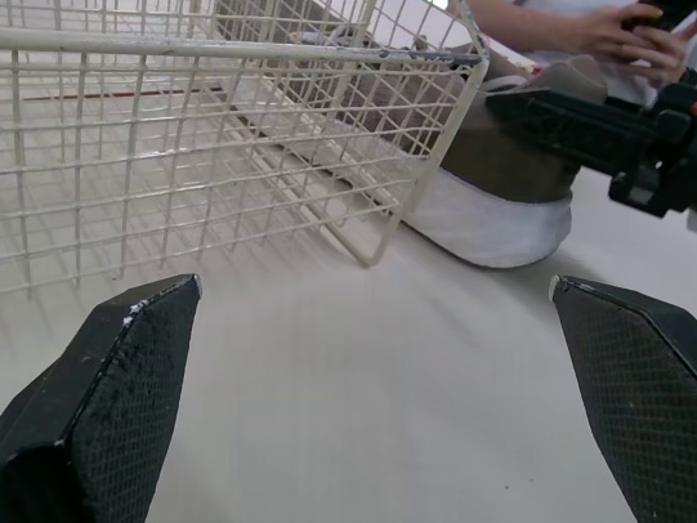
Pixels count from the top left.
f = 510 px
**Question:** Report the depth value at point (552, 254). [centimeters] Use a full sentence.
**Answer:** Point (552, 254) sits 29.1 cm from the camera.

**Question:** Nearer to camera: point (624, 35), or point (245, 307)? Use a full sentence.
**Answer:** For point (624, 35) versus point (245, 307), closer to the camera is point (245, 307).

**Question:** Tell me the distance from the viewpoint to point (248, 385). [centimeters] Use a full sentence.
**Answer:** The range from the camera to point (248, 385) is 16.8 cm.

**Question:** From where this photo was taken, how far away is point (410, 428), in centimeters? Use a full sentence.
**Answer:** The camera is separated from point (410, 428) by 17.5 cm.

